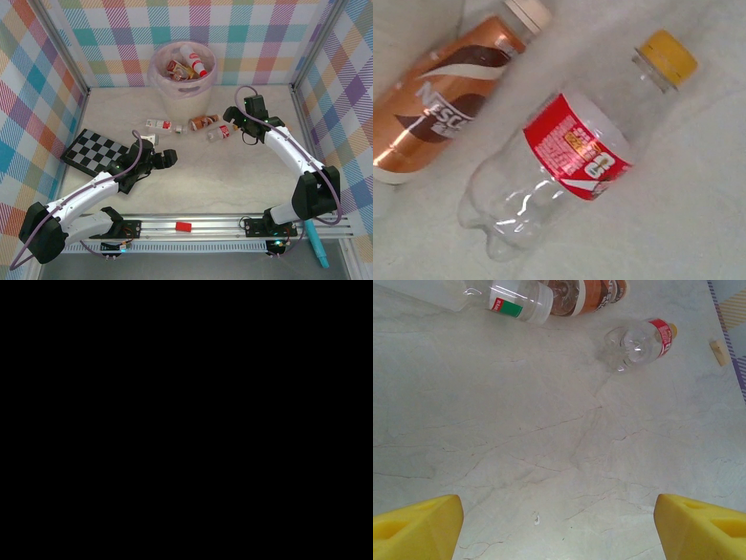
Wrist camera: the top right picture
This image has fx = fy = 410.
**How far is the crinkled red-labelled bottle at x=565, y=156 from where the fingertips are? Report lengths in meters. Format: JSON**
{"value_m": 0.118}

